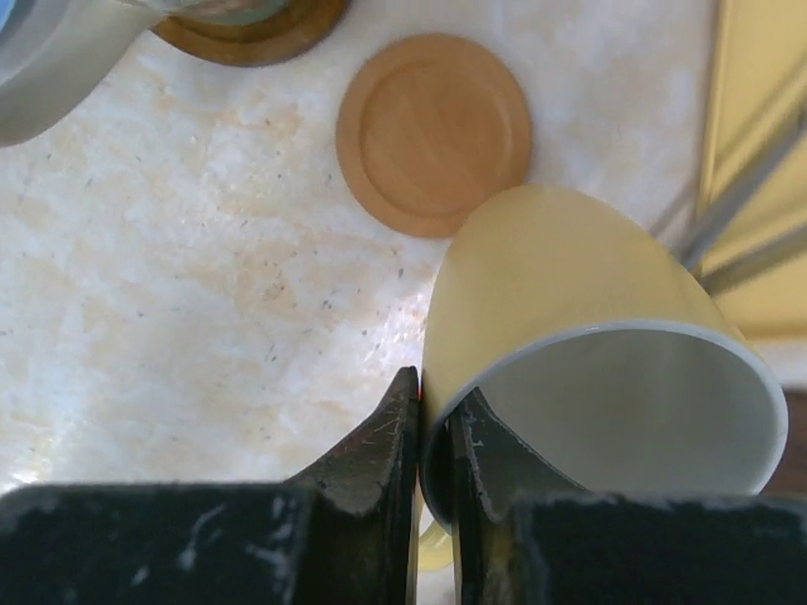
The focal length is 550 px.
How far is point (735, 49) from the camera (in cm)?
25.1
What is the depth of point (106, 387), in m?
0.283
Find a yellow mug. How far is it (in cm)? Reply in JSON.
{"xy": [576, 327], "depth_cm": 10.3}
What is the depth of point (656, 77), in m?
0.255
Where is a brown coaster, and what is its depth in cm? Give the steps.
Location: (435, 114)
Edges: (352, 190), (510, 73)
Size in the image = sqrt((510 - 352)**2 + (190 - 73)**2) = 197 px
True size ~ 9.0 cm
Distance = focal length * true size / size in the image = 550 * 9.0 / 197 = 25.1 cm
